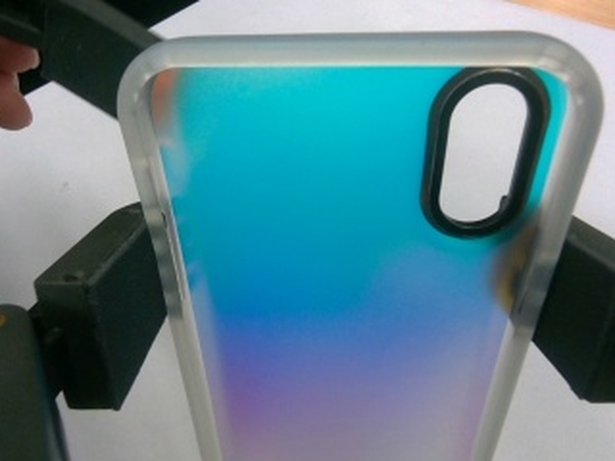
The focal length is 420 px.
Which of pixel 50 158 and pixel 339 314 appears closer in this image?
pixel 339 314

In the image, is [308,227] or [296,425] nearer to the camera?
[308,227]

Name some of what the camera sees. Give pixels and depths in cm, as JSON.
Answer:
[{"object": "phone case", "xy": [348, 260], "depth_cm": 7.3}]

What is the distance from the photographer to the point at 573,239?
0.072 m

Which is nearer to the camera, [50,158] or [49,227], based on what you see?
[49,227]

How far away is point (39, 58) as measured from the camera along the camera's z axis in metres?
0.118

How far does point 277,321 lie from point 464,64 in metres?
0.055

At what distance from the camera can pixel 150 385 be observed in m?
0.204

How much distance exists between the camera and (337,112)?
6.5cm

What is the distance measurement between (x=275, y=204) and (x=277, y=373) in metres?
0.039

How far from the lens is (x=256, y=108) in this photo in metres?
0.067

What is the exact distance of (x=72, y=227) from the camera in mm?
276

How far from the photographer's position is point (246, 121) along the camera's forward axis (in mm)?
68

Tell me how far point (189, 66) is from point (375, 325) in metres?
0.056

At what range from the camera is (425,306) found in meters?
0.076

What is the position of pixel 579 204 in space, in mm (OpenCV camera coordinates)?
(148, -14, 227)

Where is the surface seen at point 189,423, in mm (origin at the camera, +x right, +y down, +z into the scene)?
(-54, 89, 191)

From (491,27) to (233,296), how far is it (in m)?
0.353
